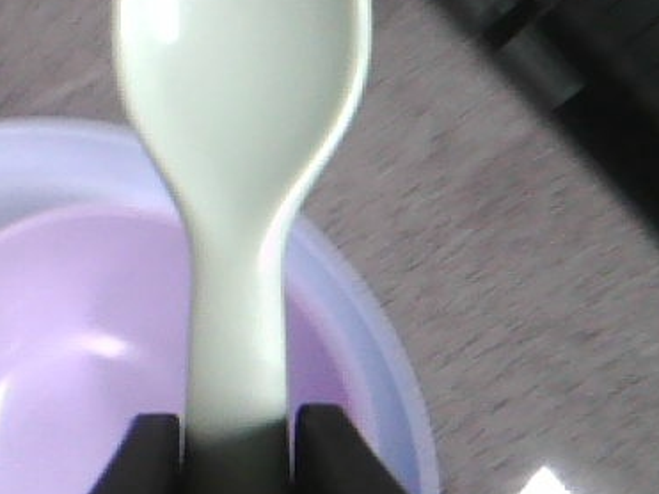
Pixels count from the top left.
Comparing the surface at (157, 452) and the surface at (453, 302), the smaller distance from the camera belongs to the surface at (157, 452).
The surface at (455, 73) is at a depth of forty-four centimetres.
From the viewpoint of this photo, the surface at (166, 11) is twelve centimetres away.
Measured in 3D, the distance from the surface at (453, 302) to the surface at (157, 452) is twenty-eight centimetres.
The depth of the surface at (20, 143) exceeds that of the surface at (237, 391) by eighteen centimetres.
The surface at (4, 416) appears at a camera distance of twenty-six centimetres.
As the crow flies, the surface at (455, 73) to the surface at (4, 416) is twenty-eight centimetres.
